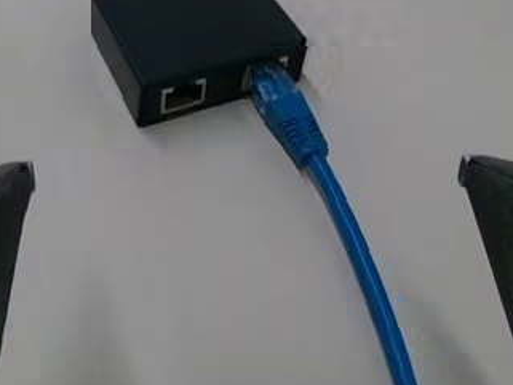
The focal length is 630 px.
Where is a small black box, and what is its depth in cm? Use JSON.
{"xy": [181, 39], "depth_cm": 18.7}
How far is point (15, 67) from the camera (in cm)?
19.8
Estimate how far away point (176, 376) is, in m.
0.139
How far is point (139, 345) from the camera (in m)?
0.142
